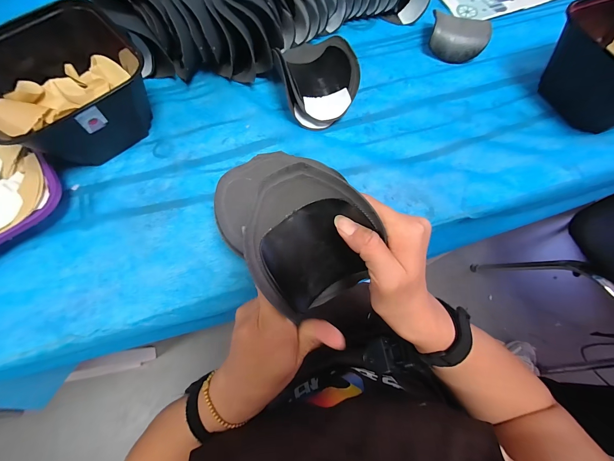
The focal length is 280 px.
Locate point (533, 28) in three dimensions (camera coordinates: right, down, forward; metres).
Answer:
(0.413, -0.369, 0.504)

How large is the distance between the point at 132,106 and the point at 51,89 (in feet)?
0.376

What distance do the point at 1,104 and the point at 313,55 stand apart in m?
0.412

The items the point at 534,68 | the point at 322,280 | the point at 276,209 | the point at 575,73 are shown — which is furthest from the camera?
the point at 534,68

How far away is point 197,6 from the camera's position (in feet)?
1.194

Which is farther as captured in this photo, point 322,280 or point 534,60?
point 534,60

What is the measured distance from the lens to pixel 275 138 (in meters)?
0.397

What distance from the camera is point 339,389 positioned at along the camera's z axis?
0.282 metres

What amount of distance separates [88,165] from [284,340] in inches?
14.87

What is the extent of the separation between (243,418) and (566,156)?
0.526 metres

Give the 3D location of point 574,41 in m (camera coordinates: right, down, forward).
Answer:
(0.364, -0.257, 0.375)

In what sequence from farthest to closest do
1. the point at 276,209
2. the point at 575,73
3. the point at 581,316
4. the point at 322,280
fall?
the point at 581,316 > the point at 575,73 > the point at 322,280 > the point at 276,209

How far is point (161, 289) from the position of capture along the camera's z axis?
1.081 ft

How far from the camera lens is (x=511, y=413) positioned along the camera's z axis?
0.861 ft

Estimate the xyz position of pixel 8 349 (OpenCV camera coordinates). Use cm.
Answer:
(-32.4, 12.9, 30.0)

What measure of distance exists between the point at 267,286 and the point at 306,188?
80 millimetres

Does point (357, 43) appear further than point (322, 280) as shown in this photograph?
Yes

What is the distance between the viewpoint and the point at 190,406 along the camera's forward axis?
0.276m

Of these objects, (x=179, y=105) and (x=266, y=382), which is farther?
(x=179, y=105)

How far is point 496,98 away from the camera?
442 millimetres

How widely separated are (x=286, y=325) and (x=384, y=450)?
0.124m

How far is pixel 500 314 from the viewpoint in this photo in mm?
1125

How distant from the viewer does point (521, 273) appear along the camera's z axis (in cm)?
107.4
